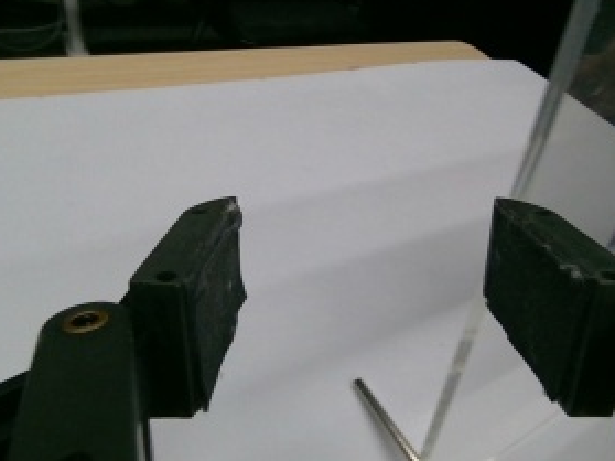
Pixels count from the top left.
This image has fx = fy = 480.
1. Estimate the real-world distance between the point at (102, 89) and the point at (148, 118).
8.6 cm.
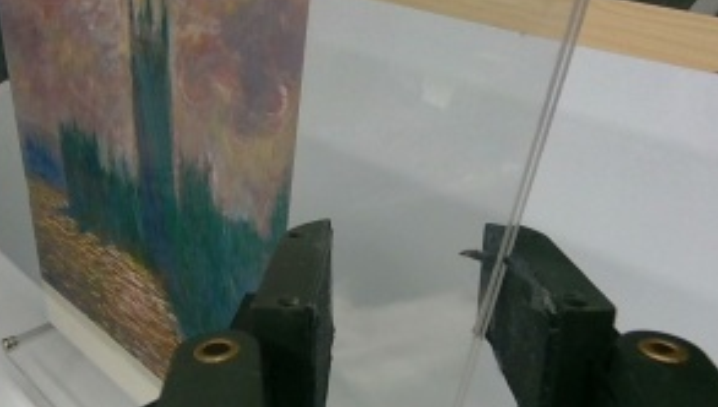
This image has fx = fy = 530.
2. Estimate the real-world distance between the point at (94, 190) and the point at (523, 74).
15.4 cm.
